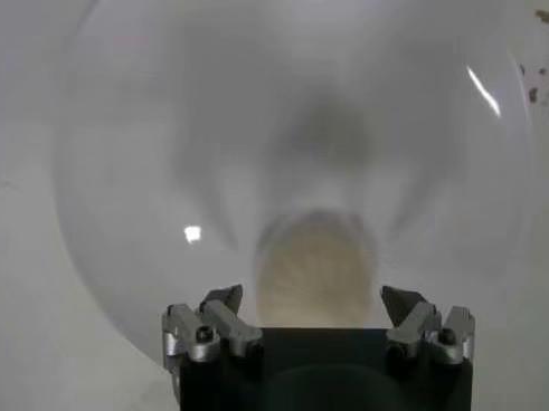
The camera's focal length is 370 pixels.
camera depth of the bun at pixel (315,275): 270 mm
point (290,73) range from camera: 250 mm
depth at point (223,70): 246 mm
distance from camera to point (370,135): 259 mm
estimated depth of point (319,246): 268 mm
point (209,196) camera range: 260 mm
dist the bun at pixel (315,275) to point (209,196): 96 mm
